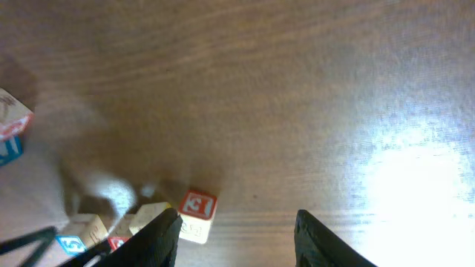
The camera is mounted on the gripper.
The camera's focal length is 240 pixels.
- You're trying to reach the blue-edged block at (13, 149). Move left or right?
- For the blue-edged block at (13, 149), it's left.
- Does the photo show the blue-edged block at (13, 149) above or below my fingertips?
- In the photo, the blue-edged block at (13, 149) is above the fingertips.
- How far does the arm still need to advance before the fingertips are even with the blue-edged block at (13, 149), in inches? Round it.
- 5 inches more.
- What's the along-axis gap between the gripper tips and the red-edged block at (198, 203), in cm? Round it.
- Roughly 10 centimetres.
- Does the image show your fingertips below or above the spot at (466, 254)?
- In the image, the fingertips are above the spot at (466, 254).
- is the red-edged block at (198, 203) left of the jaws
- Yes.
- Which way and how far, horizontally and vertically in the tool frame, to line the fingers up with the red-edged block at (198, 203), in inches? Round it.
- Go 1 inch to the left and 3 inches down.
